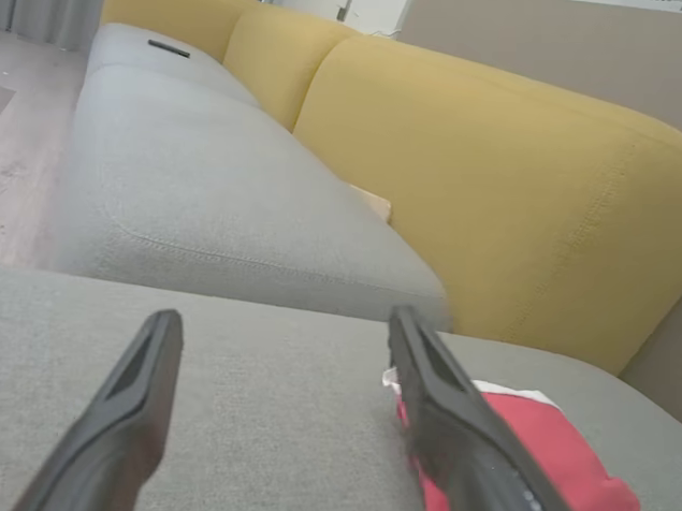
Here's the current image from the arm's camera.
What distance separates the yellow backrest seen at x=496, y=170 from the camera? 0.894 m.
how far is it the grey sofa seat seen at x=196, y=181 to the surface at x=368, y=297 0.290 m.
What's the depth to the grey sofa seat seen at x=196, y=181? 0.725 m.
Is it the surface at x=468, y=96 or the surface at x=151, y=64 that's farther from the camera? The surface at x=151, y=64.
